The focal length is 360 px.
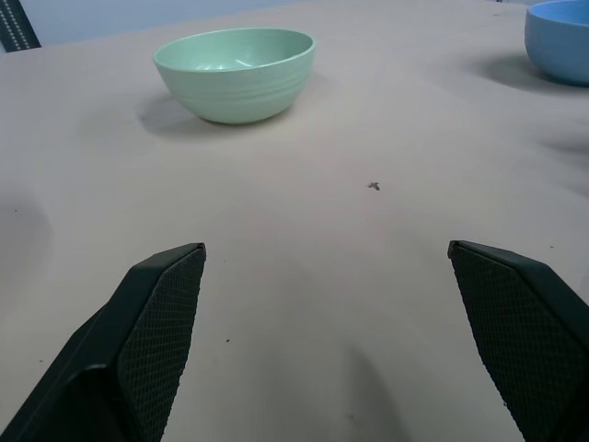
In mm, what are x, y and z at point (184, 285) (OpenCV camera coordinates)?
(-26, 15, 86)

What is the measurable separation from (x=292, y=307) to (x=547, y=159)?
8.18 inches

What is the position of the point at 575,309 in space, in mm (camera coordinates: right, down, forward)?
(50, 15, 63)

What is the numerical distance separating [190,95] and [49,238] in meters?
0.139

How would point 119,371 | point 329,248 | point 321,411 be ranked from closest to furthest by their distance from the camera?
1. point 119,371
2. point 321,411
3. point 329,248

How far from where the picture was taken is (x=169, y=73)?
0.268 metres

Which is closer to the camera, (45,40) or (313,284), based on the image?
(313,284)

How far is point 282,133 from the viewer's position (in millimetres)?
299

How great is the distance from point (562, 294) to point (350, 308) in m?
0.098

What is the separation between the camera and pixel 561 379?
2.40 inches

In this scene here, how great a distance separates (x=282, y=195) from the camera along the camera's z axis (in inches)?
9.12

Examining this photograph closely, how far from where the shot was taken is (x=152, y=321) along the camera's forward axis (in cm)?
6.7

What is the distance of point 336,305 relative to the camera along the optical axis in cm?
16.0

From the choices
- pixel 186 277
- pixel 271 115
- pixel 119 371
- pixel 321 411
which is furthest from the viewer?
pixel 271 115

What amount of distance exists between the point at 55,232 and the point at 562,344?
0.833ft

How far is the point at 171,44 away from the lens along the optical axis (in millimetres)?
320

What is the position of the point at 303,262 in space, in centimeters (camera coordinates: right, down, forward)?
(0.4, 2.0, 18.3)

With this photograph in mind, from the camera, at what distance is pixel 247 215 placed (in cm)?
21.9

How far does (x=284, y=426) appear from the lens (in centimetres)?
12.2

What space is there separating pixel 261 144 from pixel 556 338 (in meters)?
0.250

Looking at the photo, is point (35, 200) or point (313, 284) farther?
point (35, 200)

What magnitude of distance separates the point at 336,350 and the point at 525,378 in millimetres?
82

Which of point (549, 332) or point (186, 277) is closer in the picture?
point (549, 332)
